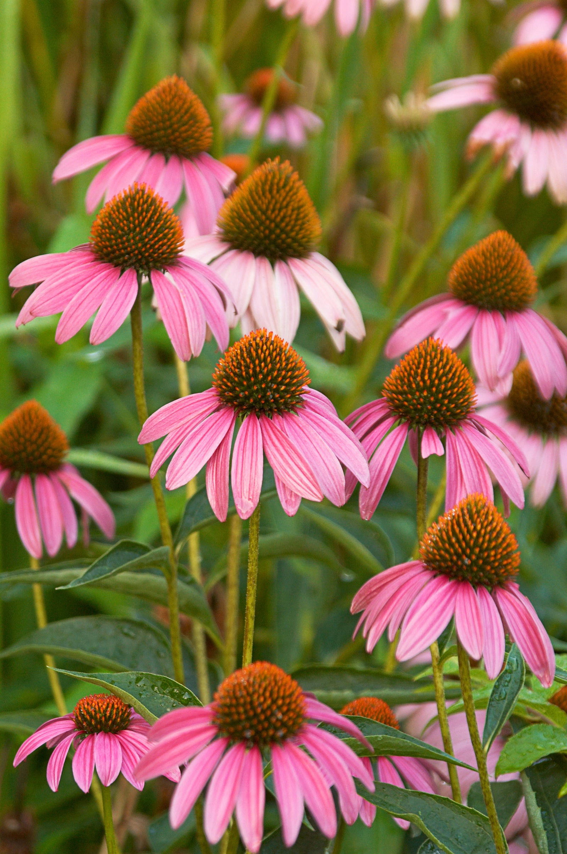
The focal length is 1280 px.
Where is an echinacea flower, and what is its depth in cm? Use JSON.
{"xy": [261, 430], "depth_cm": 41.7}
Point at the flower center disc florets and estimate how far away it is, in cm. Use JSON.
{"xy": [271, 214], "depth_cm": 50.8}
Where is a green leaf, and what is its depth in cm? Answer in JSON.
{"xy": [366, 685], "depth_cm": 49.0}
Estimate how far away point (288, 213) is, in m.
0.511
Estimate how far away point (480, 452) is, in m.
0.437
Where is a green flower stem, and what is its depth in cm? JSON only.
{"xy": [157, 488], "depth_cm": 45.4}
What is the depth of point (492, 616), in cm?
39.6
